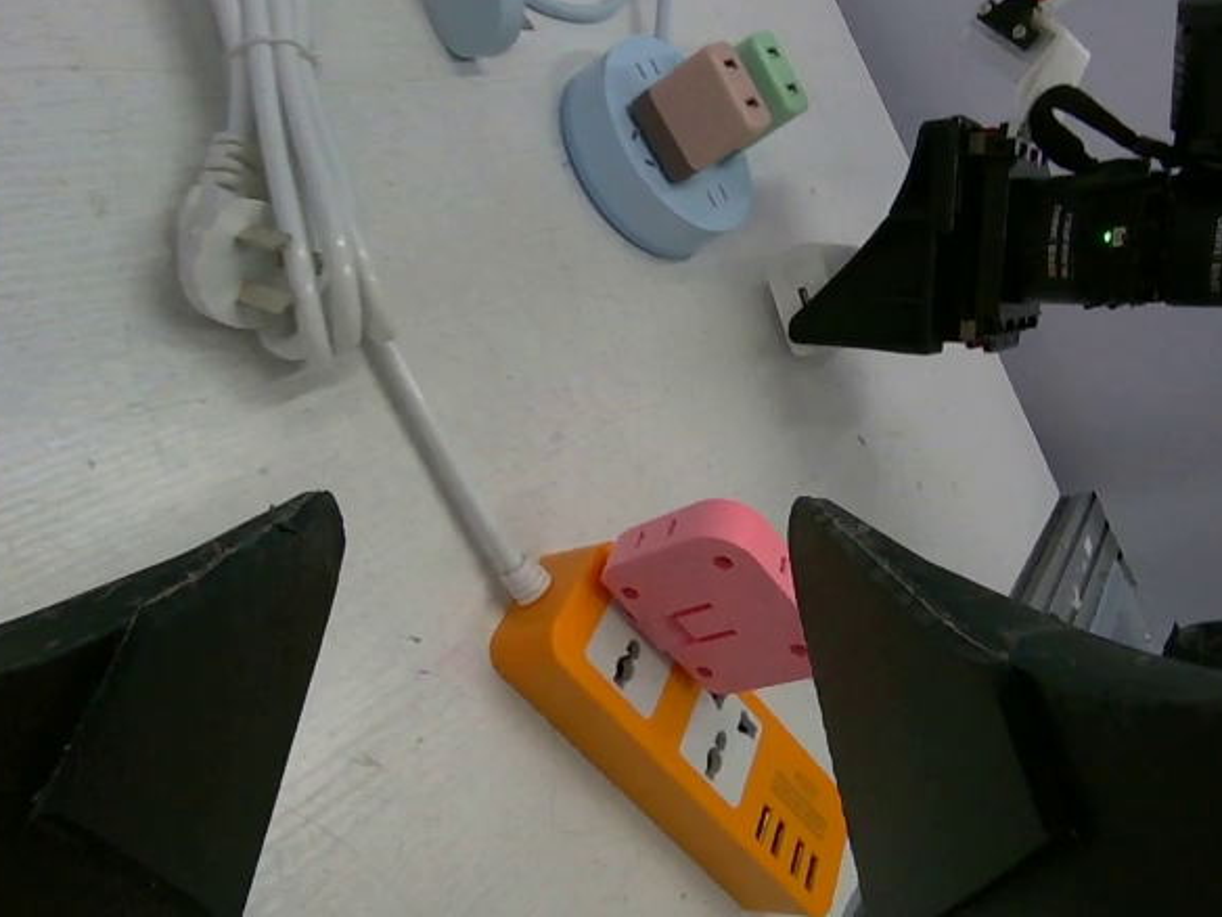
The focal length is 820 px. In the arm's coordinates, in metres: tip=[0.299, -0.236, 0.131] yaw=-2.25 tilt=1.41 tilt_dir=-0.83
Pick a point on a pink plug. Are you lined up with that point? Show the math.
Pink plug: at (702, 580)
Going straight down, the gripper lands at: (290, 620)
Gap right in the image ≈ 0.093 m
Gap up in the image ≈ 0.015 m
Image right, in the arm's axes = (cos(yaw), sin(yaw)) = (cos(-2.25), sin(-2.25)) = (-0.628, -0.778)
Image up, in the arm's axes = (-sin(yaw), cos(yaw)) = (0.778, -0.628)
Move = gap right · image right + gap up · image up = 0.093 · (-0.628, -0.778) + 0.015 · (0.778, -0.628) = (-0.047, -0.082) m
Goal = tip + move = (0.299, -0.236) + (-0.047, -0.082) = (0.252, -0.318) m
Distance to move = √((-0.047)² + (-0.082)²) = 0.095 m
Lined up (within 0.02 m)? 0.095 ≥ 0.02, so no
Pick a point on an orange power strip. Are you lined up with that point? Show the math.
Orange power strip: at (712, 765)
Going straight down, the gripper lands at: (290, 620)
Gap right in the image ≈ 0.144 m
Gap up in the image ≈ -0.032 m
Image right, in the arm's axes = (cos(yaw), sin(yaw)) = (cos(-2.25), sin(-2.25)) = (-0.628, -0.778)
Image up, in the arm's axes = (-sin(yaw), cos(yaw)) = (0.778, -0.628)
Move = gap right · image right + gap up · image up = 0.144 · (-0.628, -0.778) + (-0.032) · (0.778, -0.628) = (-0.115, -0.092) m
Goal = tip + move = (0.299, -0.236) + (-0.115, -0.092) = (0.184, -0.328) m
Distance to move = √((-0.115)² + (-0.092)²) = 0.147 m
Lined up (within 0.02 m)? 0.147 ≥ 0.02, so no
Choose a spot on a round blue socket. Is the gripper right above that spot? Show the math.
Round blue socket: at (670, 220)
Going straight down, the gripper lands at: (290, 620)
Gap right in the image ≈ 0.126 m
Gap up in the image ≈ 0.191 m
Image right, in the arm's axes = (cos(yaw), sin(yaw)) = (cos(-2.25), sin(-2.25)) = (-0.628, -0.778)
Image up, in the arm's axes = (-sin(yaw), cos(yaw)) = (0.778, -0.628)
Move = gap right · image right + gap up · image up = 0.126 · (-0.628, -0.778) + 0.191 · (0.778, -0.628) = (0.069, -0.218) m
Goal = tip + move = (0.299, -0.236) + (0.069, -0.218) = (0.368, -0.454) m
Distance to move = √(0.069² + (-0.218)²) = 0.229 m
Lined up (within 0.02 m)? 0.229 ≥ 0.02, so no
